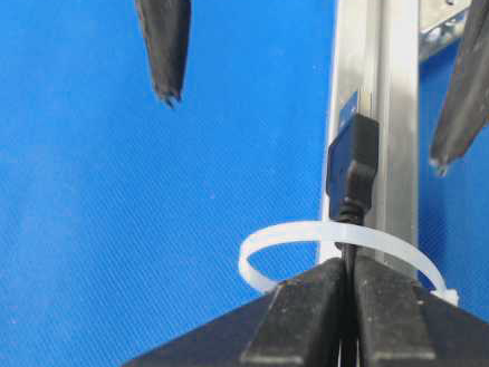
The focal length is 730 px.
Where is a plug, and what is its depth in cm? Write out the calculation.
Position in the image: (352, 162)
Edge pixels: (349, 222), (355, 112)
Apparent size = sqrt((355 - 349)^2 + (222 - 112)^2) = 110 px
True size: about 2.3 cm
Depth = focal length * true size / apparent size = 730 * 2.3 / 110 = 15.3 cm
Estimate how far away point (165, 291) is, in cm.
23.3
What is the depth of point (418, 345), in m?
0.10
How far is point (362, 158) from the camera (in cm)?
14.7
